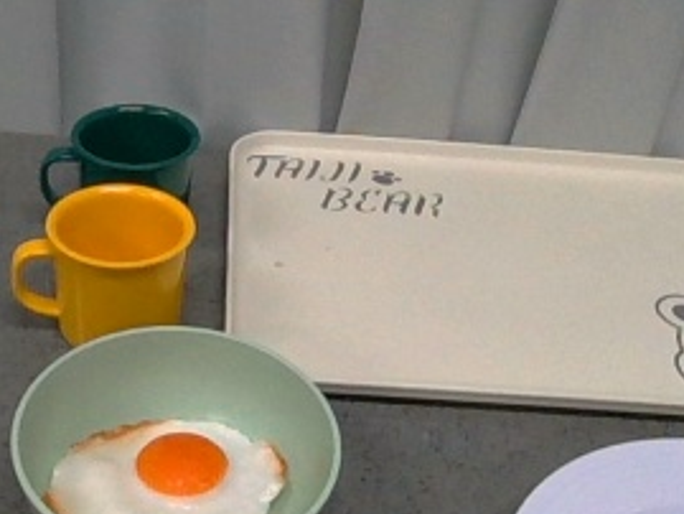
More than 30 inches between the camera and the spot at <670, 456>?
nope
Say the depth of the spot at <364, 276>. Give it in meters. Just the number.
0.630
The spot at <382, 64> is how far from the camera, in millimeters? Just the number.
718
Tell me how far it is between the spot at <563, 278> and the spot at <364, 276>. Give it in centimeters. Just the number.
12.5
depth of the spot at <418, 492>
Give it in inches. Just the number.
19.1
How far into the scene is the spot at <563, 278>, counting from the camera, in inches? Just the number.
25.8
